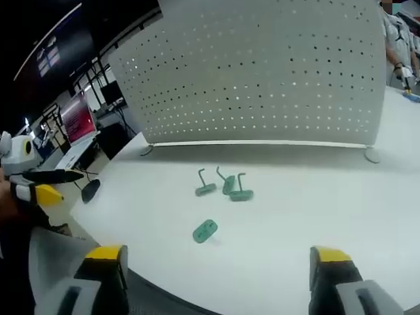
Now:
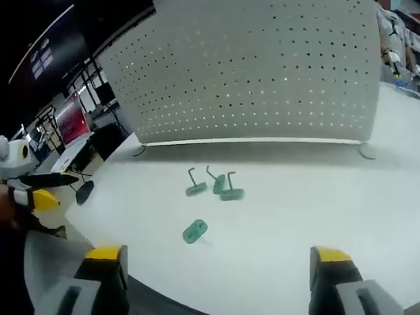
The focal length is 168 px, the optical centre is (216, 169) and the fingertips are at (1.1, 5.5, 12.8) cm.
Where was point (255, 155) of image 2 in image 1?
[265, 157]
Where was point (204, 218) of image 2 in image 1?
[214, 218]
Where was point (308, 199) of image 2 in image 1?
[314, 201]
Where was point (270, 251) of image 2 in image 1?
[277, 251]
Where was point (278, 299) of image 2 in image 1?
[283, 298]
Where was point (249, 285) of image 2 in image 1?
[256, 284]
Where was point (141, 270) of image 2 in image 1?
[149, 269]
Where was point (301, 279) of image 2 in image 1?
[305, 279]
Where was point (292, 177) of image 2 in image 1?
[300, 179]
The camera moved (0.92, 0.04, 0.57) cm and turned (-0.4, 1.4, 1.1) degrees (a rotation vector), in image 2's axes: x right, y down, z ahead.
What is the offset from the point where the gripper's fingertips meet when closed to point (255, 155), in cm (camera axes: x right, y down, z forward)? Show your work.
Same point in image 1: (265, 157)
Lens distortion: small
Corrected for the turn = (265, 157) rotated by (0.4, -1.4, -1.1) degrees = (260, 155)
Shift in x = 260 - 255 = 5 px, too small to triangulate
Estimated depth ~ 37.1 cm
Right of the camera ~ 8.9 cm
Down from the camera ~ -3.2 cm
Offset = (right, down, depth) - fingertips = (8.9, -3.2, 37.1) - (1.1, 5.5, 12.8) = (7.8, -8.7, 24.3) cm
If I closed now, would that point be between the fingertips? no
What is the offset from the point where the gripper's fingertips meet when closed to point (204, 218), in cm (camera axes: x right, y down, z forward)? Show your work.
Same point in image 1: (214, 218)
Lens distortion: small
Corrected for the turn = (214, 218) rotated by (0.4, -1.4, -1.1) degrees = (211, 217)
Shift in x = 211 - 204 = 7 px, too small to triangulate
Estimated depth ~ 28.5 cm
Right of the camera ~ -2.2 cm
Down from the camera ~ 8.5 cm
Offset = (right, down, depth) - fingertips = (-2.2, 8.5, 28.5) - (1.1, 5.5, 12.8) = (-3.3, 3.0, 15.7) cm
If I closed now, would that point be between the fingertips? no
